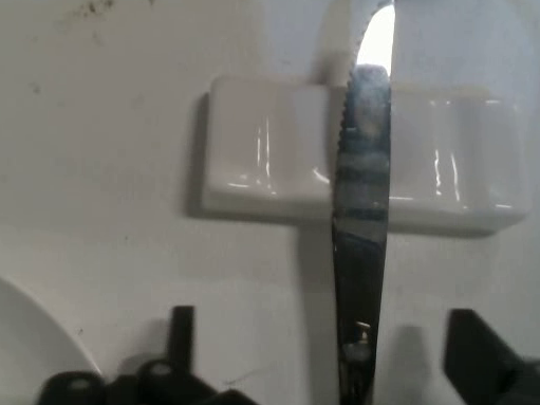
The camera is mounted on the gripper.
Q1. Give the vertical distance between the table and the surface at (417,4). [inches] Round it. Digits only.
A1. 0

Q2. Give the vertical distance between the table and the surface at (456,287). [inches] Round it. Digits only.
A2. 0

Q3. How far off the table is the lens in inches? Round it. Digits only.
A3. 8

